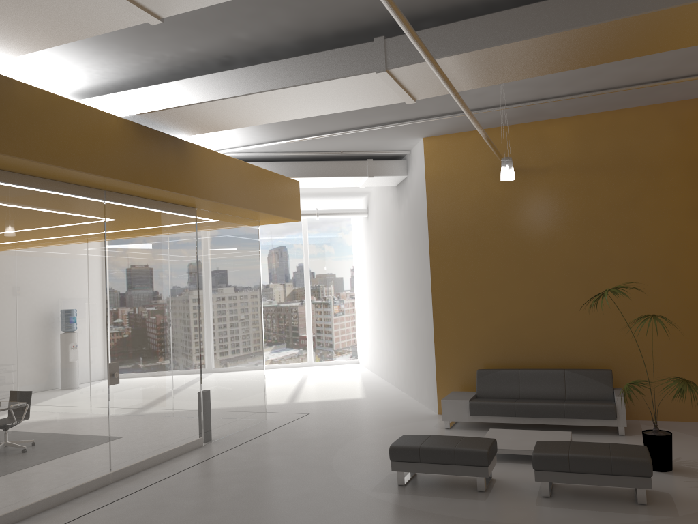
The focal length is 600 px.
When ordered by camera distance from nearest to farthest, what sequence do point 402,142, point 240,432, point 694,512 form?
1. point 694,512
2. point 240,432
3. point 402,142

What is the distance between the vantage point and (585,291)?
8.94 meters

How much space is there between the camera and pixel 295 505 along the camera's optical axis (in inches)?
224

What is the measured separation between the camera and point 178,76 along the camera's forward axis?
267 inches

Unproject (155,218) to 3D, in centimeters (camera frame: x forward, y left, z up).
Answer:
(770, 246, 55)

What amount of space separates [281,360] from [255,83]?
12228mm

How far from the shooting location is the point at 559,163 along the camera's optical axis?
914cm

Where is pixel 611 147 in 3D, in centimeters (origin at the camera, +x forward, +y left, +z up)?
(888, -385, 168)

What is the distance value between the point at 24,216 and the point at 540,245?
6.93 meters

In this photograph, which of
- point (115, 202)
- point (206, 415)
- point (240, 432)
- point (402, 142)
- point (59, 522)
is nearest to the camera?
point (59, 522)

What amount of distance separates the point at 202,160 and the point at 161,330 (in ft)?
7.37

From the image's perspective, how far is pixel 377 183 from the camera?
1173 centimetres

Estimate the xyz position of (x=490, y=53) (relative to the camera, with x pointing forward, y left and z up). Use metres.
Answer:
(5.37, -1.26, 1.85)

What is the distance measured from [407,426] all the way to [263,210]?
12.8 ft

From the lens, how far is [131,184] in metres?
6.65

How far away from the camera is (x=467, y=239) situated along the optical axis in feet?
31.6

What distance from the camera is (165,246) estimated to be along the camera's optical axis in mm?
7849

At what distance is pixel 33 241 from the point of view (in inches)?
236

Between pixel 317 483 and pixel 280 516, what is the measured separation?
0.96 m

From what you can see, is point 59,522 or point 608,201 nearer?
point 59,522

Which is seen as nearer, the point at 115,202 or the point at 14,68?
the point at 14,68

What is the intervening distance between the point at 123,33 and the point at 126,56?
0.54 meters

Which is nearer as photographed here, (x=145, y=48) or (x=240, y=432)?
(x=145, y=48)
